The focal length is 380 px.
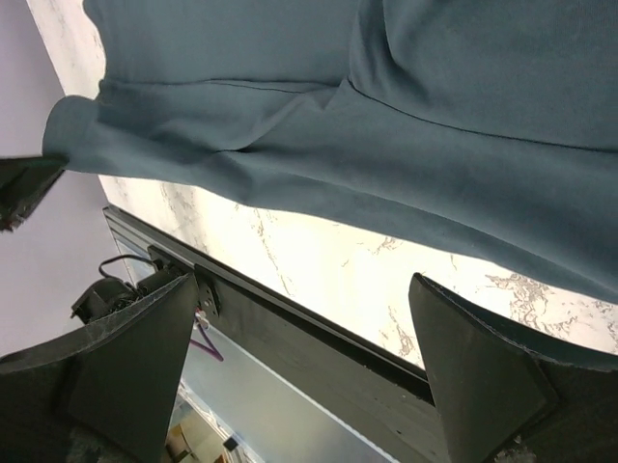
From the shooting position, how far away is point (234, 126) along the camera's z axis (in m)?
0.34

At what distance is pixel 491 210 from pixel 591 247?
0.165 ft

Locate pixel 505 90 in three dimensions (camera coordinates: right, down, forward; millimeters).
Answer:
(96, -69, 182)

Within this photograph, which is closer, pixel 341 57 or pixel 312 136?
pixel 341 57

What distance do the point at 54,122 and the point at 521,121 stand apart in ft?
1.47

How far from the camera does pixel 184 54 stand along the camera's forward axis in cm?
35.0

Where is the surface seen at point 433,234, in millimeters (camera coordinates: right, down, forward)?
(83, 2, 248)

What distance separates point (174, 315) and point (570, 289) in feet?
0.66

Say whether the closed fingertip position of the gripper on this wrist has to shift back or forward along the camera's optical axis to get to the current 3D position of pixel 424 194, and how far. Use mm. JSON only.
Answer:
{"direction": "forward", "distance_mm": 89}

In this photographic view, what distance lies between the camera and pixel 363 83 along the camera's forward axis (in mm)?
231

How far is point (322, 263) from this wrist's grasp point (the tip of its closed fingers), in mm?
198

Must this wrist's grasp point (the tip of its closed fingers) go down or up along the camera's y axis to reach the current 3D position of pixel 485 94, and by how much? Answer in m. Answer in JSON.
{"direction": "up", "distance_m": 0.091}

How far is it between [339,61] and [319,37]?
0.069ft

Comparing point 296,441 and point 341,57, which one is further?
point 296,441

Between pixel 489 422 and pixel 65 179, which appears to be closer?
pixel 489 422

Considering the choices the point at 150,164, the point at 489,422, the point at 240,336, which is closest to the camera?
the point at 489,422

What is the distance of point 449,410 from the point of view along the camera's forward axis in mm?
109

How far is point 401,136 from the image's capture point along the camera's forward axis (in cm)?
23.2

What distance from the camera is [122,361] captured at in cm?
8.9

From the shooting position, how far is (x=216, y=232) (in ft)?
1.54

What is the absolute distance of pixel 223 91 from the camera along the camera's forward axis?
1.079 ft

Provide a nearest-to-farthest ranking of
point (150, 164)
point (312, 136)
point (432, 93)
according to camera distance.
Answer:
point (432, 93) → point (312, 136) → point (150, 164)

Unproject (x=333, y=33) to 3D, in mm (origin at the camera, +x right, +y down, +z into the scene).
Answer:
(16, -124, 233)

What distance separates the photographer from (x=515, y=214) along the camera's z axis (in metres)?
0.20

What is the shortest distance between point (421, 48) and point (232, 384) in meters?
0.65

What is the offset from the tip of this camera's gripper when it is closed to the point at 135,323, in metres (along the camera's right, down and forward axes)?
(-0.042, 0.003, -0.052)

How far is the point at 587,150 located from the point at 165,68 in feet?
1.22
